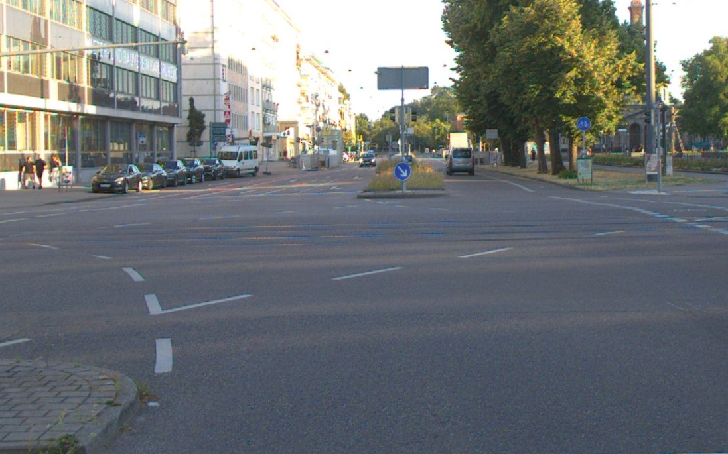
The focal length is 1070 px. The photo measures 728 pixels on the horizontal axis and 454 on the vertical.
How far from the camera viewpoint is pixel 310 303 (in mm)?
11248

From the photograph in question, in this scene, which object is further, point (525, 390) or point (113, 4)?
point (113, 4)

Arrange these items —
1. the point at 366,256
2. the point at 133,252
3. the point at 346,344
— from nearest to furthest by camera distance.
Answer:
the point at 346,344, the point at 366,256, the point at 133,252

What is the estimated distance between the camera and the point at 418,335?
929 centimetres

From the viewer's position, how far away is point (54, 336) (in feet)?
31.4

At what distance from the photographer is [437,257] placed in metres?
15.5

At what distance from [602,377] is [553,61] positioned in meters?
48.7

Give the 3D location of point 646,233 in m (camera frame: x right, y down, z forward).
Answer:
(4.87, 0.12, 18.30)

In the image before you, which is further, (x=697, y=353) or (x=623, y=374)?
(x=697, y=353)

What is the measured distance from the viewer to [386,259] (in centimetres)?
1528

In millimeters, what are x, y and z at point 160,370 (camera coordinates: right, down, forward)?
(-1468, 989, 7956)

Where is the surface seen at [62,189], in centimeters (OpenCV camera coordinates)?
(-1546, -189, 5630)

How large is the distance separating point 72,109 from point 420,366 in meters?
61.5

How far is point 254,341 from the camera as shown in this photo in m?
9.12

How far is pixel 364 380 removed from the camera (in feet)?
25.0

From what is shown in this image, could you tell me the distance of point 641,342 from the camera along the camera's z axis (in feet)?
28.8

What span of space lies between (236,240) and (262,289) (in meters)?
7.13

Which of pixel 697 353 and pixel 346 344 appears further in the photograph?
pixel 346 344

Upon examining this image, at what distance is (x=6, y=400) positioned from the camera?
6679 mm

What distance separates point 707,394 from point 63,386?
163 inches

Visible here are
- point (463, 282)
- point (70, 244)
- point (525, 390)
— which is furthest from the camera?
point (70, 244)

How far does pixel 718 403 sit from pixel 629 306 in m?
4.20

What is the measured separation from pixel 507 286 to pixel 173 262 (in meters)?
5.23
